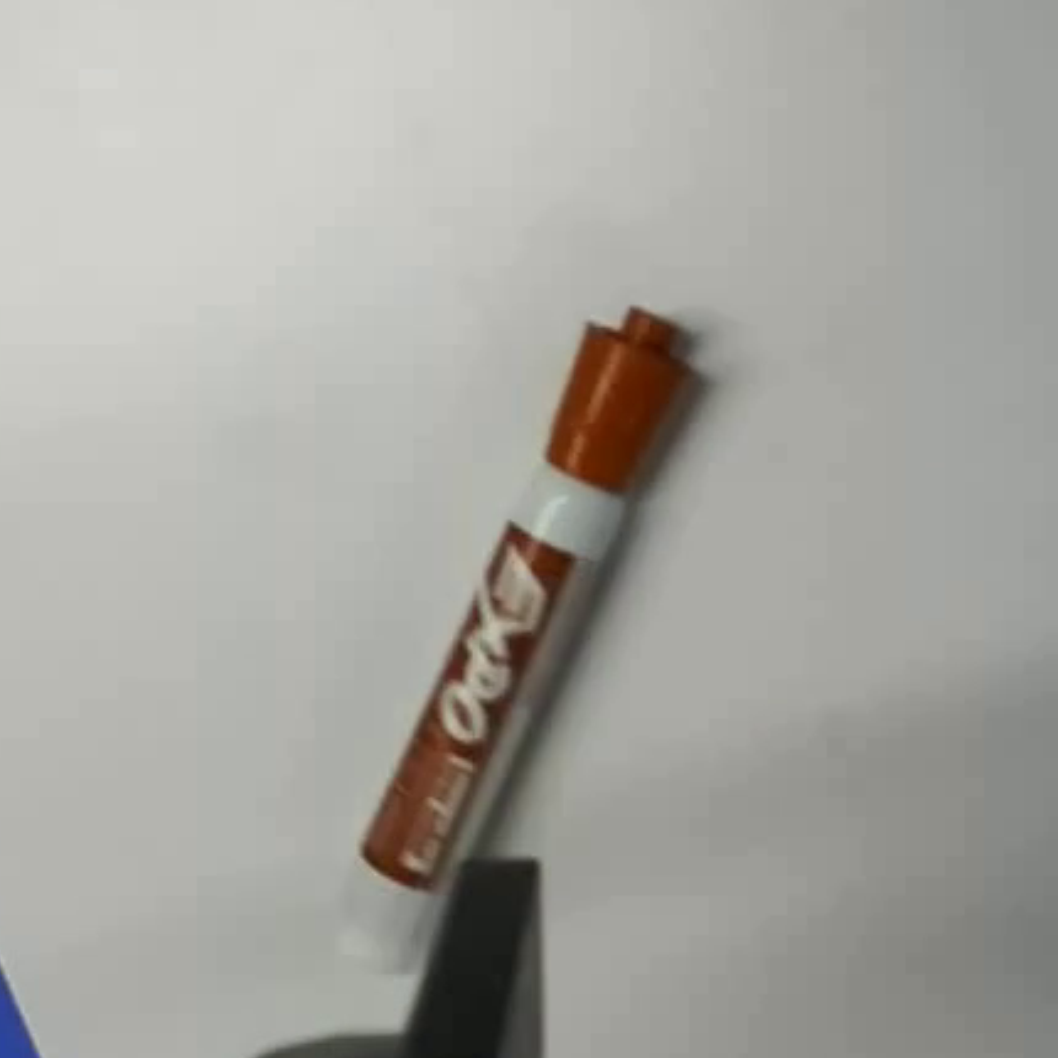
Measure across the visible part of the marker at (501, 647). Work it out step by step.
Real size ≈ 12.6 cm
Opposite edges: (359, 958), (654, 316)
Apparent size = sqrt((654 - 359)^2 + (958 - 316)^2) = 707 px
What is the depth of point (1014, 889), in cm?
31.2
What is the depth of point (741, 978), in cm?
32.2
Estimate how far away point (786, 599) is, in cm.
30.4
